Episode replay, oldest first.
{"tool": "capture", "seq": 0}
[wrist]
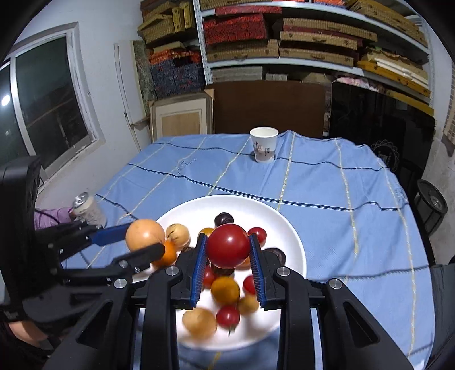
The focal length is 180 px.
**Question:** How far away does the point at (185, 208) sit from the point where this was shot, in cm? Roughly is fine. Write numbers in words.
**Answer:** thirty-two centimetres

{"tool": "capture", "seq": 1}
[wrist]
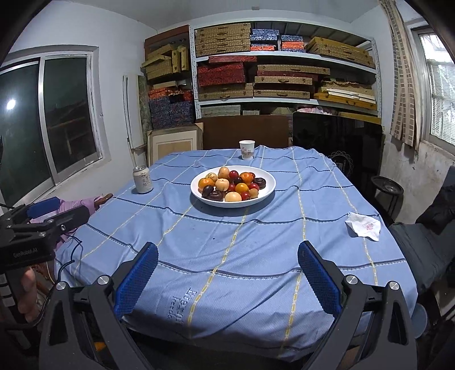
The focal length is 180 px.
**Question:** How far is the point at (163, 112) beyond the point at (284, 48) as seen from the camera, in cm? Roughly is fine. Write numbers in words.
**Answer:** fifty-four centimetres

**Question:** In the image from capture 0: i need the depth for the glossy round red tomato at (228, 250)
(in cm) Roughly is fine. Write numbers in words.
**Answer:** eleven centimetres

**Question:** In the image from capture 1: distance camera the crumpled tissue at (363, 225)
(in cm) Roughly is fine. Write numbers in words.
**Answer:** thirty-one centimetres

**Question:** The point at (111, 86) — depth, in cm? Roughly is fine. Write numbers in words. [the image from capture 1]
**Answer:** one hundred fifteen centimetres

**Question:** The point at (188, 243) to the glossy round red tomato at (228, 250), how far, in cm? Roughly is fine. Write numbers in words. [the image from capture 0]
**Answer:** nineteen centimetres

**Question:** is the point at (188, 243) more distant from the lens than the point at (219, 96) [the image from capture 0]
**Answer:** no

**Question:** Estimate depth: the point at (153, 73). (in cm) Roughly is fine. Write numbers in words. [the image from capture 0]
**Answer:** one hundred twenty-seven centimetres

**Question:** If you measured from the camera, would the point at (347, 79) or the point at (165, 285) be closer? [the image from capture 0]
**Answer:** the point at (165, 285)

